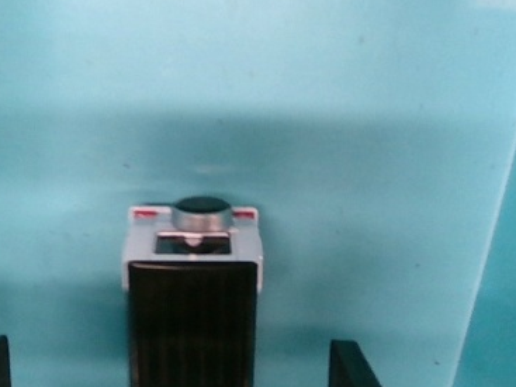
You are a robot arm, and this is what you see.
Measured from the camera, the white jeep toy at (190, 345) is 18 centimetres away.
